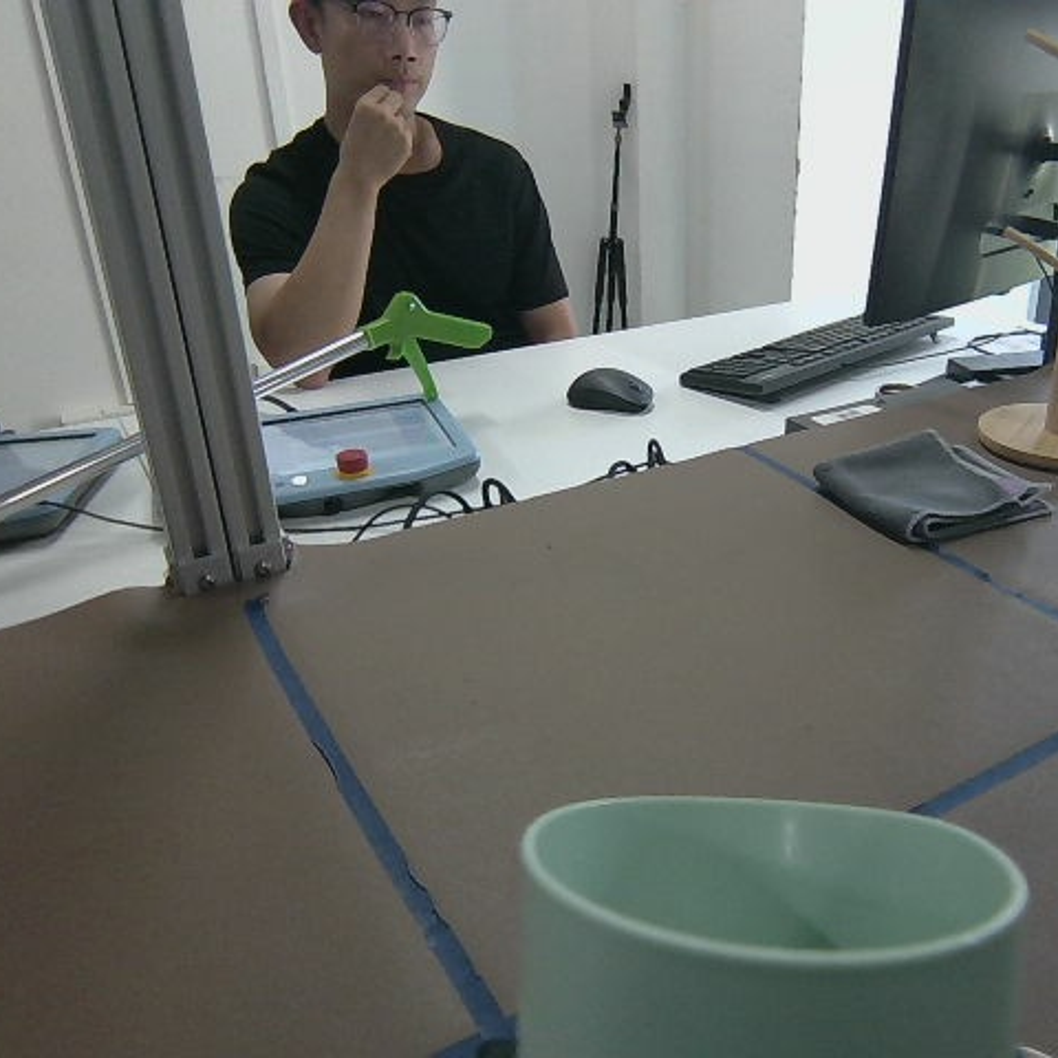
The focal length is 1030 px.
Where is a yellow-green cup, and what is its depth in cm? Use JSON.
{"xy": [638, 882], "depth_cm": 16.7}
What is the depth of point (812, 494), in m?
0.758
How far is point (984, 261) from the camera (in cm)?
115.0
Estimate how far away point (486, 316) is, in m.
1.549
